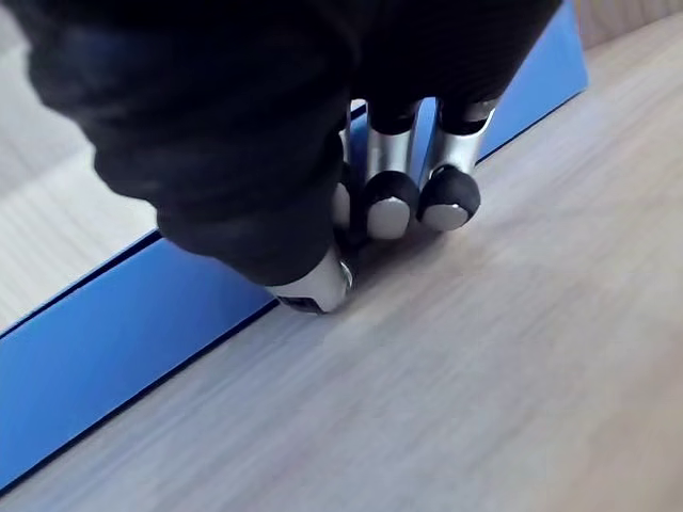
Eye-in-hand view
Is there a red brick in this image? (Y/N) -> N
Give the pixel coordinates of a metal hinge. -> I can't find the metal hinge in this picture.
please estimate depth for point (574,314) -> The depth is 2.9 inches.
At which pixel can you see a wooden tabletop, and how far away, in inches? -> (481,373), 2.7 inches
